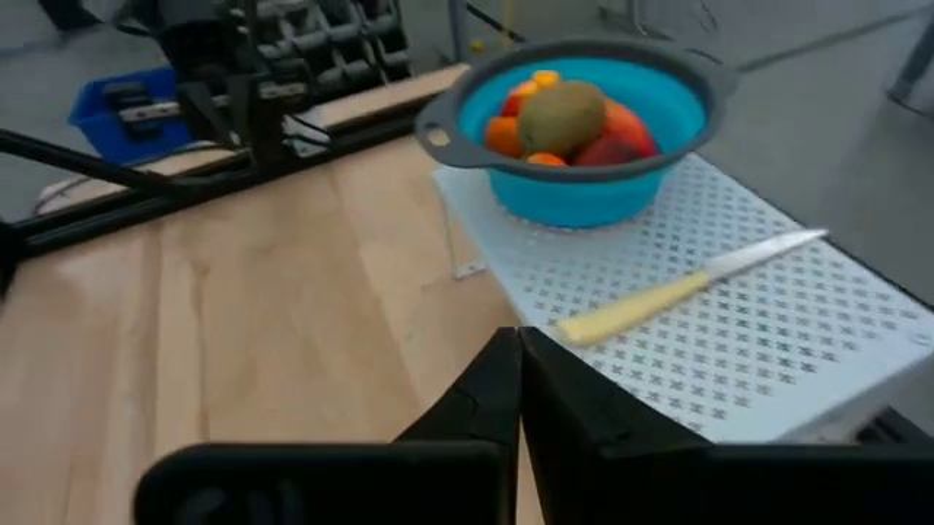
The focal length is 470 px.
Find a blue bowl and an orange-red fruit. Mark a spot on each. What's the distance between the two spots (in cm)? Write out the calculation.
Blue bowl: at (653, 79), depth: about 38.4 cm
Orange-red fruit: at (607, 152), depth: about 31.9 cm
Difference across the image: about 9.5 cm
Depth difference = 38.4 - 31.9 = 6.5 cm
Distance = sqrt(difference across the image^2 + depth difference^2) = sqrt(9.5^2 + 6.5^2) = 11.5 cm
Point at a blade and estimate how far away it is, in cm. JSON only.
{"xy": [734, 261], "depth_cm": 32.8}
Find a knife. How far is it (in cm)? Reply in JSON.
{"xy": [601, 323], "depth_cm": 29.2}
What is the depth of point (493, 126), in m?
0.367
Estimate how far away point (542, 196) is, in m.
0.322
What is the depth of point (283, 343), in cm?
49.1
